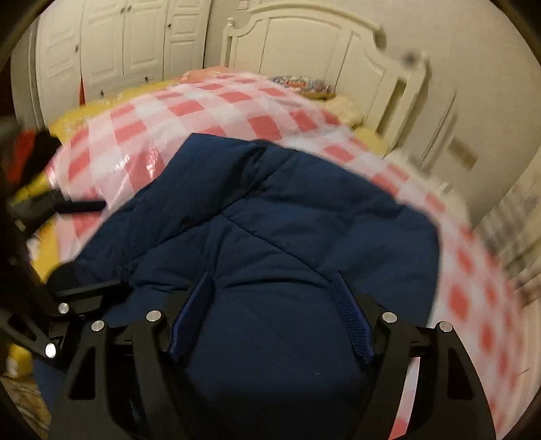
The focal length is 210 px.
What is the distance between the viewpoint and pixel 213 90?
357 millimetres

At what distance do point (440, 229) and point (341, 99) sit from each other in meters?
0.83

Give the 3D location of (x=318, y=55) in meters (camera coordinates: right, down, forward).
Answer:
(0.255, -0.930, 0.859)

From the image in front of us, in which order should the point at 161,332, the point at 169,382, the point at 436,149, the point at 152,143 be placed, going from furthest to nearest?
the point at 436,149, the point at 152,143, the point at 161,332, the point at 169,382

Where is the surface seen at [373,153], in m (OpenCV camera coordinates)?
(0.224, -0.155, 0.409)

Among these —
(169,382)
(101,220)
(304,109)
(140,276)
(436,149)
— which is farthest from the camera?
(436,149)

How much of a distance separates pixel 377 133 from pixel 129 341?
3.798ft

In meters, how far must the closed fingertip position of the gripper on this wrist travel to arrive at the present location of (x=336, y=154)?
0.31

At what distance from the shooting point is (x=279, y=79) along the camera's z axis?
31.77 inches

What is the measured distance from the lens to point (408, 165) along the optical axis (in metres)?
0.75

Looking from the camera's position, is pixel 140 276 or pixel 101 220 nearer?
pixel 140 276

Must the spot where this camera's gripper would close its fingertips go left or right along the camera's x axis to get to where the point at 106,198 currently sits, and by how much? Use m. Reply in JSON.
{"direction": "left", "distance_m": 0.203}

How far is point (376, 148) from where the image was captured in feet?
2.60

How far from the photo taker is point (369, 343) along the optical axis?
0.198 feet

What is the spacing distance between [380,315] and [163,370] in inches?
3.20

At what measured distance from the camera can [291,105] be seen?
39.8 cm

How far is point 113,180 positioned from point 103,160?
0.158 feet

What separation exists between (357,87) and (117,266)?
1.16 meters

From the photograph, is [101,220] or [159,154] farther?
[159,154]

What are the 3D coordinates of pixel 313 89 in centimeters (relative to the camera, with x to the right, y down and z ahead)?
(17.9, -58.4, 76.2)

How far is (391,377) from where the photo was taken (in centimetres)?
4.2

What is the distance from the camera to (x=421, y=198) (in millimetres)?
335

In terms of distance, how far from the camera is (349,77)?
0.83 m

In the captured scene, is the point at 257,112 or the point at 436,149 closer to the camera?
the point at 257,112

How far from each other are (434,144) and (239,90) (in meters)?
0.93

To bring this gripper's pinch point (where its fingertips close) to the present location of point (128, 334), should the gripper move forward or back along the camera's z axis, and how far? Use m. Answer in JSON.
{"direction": "back", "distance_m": 0.071}

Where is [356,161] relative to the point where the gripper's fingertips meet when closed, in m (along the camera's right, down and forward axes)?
(0.158, -0.153, 0.231)
